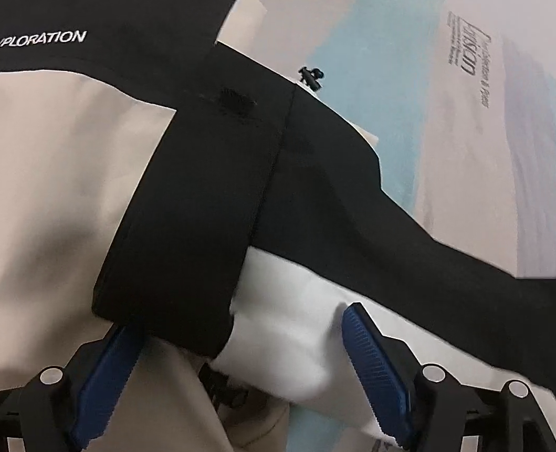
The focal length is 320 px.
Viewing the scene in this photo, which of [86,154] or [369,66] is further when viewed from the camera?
[369,66]

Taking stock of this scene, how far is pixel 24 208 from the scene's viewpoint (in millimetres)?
86

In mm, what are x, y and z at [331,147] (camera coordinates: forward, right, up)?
(145, 25, 36)

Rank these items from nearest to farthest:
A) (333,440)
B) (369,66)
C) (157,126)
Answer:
(157,126) < (333,440) < (369,66)

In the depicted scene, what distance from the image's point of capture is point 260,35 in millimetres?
339

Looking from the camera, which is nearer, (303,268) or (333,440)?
(303,268)

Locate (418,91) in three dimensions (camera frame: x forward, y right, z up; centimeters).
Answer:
(34.9, 17.7, 16.5)

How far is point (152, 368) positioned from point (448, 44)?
574 millimetres

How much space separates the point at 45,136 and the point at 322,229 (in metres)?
0.112

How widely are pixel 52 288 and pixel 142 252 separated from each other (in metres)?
0.037

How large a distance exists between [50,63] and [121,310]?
0.336 feet

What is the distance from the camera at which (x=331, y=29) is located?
1.220ft

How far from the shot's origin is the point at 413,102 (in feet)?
1.106

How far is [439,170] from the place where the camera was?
0.977ft

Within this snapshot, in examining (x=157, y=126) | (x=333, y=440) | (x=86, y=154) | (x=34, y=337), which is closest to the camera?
(x=34, y=337)

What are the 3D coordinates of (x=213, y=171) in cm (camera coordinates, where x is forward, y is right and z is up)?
(11.5, -2.3, 2.0)

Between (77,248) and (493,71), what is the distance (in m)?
0.614

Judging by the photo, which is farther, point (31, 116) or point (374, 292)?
point (374, 292)

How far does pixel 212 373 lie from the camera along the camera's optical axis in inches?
4.96

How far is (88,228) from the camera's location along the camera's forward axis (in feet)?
0.342

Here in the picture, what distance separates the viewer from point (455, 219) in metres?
0.274

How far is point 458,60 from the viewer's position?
0.407 meters

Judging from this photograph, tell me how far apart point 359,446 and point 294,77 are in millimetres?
326
